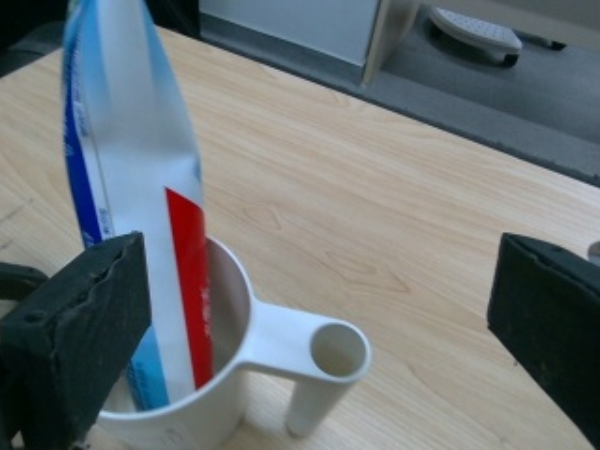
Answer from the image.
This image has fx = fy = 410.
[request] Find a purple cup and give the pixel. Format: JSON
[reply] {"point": null}
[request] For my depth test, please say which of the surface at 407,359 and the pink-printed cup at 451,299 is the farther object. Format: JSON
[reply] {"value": null}
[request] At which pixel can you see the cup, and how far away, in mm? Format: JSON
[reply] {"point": [257, 360], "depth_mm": 132}
